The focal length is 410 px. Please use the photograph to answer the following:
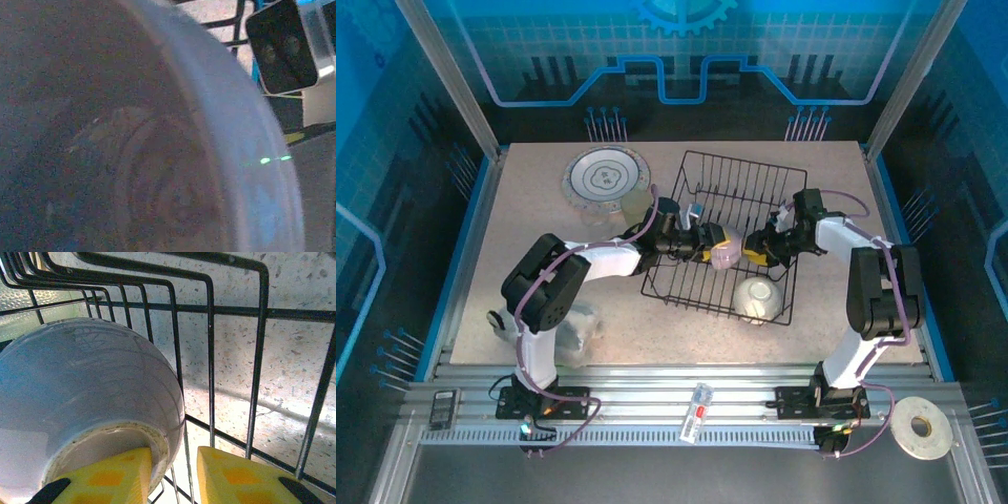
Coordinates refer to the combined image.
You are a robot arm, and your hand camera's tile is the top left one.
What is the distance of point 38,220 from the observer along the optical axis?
0.14m

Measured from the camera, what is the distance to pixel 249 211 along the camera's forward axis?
0.193 feet

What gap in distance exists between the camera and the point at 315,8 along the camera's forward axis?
0.17 meters

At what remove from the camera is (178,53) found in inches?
2.51

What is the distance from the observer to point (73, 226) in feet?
0.44

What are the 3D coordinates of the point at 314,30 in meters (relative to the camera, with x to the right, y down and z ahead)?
(0.063, -0.041, 0.175)

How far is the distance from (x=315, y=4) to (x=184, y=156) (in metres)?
0.10

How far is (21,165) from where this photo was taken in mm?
136

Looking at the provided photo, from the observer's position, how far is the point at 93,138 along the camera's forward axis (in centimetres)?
12.9

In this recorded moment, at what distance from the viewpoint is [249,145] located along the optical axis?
0.208ft

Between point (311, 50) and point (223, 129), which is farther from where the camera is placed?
point (311, 50)

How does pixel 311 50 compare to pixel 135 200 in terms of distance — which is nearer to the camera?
pixel 135 200

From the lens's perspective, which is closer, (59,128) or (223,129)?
(223,129)

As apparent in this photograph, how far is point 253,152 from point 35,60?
73 millimetres

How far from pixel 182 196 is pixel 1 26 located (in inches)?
2.46

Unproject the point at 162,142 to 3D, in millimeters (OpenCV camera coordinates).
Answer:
(-1, 5, 115)
